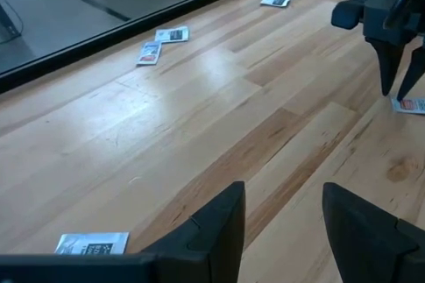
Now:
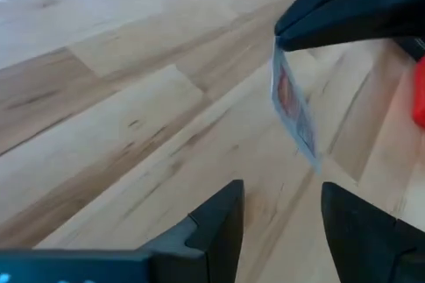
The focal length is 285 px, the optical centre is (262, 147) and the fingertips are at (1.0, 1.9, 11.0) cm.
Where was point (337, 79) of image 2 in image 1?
out of view
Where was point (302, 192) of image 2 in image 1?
out of view
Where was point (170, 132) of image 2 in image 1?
[343, 134]
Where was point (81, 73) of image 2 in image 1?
[291, 116]
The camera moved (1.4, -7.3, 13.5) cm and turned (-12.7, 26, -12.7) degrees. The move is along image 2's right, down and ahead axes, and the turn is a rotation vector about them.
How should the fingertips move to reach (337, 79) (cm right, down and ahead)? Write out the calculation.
Same point in image 1: out of view, so can't triangulate
Depth by eye ~ 31.6 cm
Right of the camera = (x - centre x) * depth / focal length = (337 - 262) * 31.6 / 285 = 8.3 cm
Down from the camera = (y - centre y) * depth / focal length = (79 - 147) * 31.6 / 285 = -7.5 cm
From the fingertips = (right, down, depth) - fingertips = (8.3, -7.5, 31.6) - (1.0, 1.9, 11.0) = (7.3, -9.4, 20.6) cm
Between the fingers? no
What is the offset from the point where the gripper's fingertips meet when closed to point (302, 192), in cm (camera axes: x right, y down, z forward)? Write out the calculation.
Same point in image 1: out of view, so can't triangulate
Depth by eye ~ 21.5 cm
Right of the camera = (x - centre x) * depth / focal length = (302 - 262) * 21.5 / 285 = 3.0 cm
Down from the camera = (y - centre y) * depth / focal length = (192 - 147) * 21.5 / 285 = 3.4 cm
From the fingertips = (right, down, depth) - fingertips = (3.0, 3.4, 21.5) - (1.0, 1.9, 11.0) = (2.0, 1.5, 10.5) cm
Between the fingers? no
